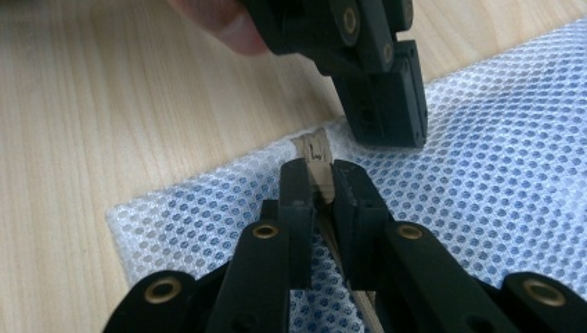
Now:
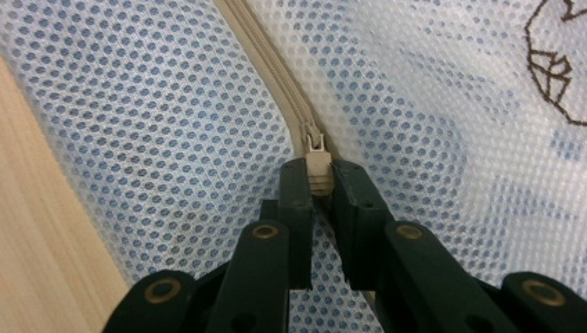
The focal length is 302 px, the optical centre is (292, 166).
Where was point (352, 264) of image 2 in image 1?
on the gripper
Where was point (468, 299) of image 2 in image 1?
on the gripper
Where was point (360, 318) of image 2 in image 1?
out of view
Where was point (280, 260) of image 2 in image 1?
on the gripper
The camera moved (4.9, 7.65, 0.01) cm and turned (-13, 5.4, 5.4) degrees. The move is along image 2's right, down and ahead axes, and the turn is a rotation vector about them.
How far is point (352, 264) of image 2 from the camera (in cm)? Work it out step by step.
Same point in image 1: it moves with the camera, so can't triangulate
Depth by eye ≈ 7.5 cm
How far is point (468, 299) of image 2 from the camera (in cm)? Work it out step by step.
Same point in image 1: it moves with the camera, so can't triangulate
Depth by eye ≈ 5.0 cm
